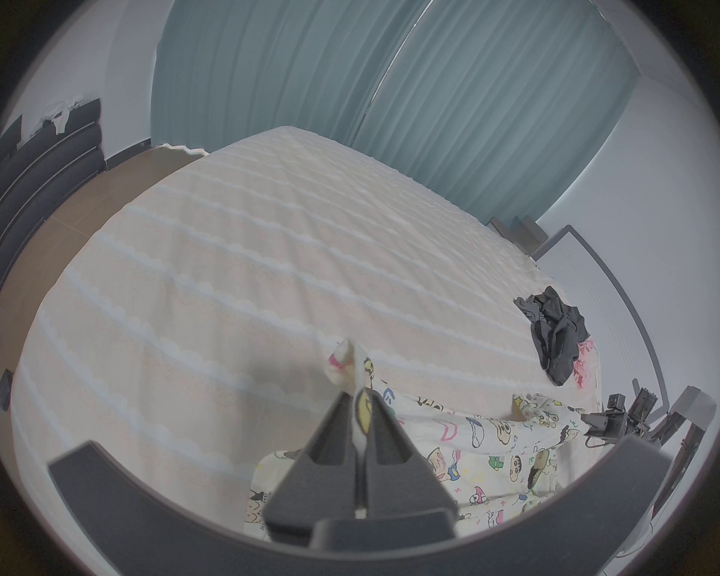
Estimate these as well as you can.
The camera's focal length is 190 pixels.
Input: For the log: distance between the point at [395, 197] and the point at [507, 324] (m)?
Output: 0.528 m
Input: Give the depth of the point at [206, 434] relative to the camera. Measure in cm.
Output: 11.5 cm
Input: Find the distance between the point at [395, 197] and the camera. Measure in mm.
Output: 622 mm
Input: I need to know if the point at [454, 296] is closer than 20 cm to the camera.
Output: No
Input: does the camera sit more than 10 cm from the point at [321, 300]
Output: Yes
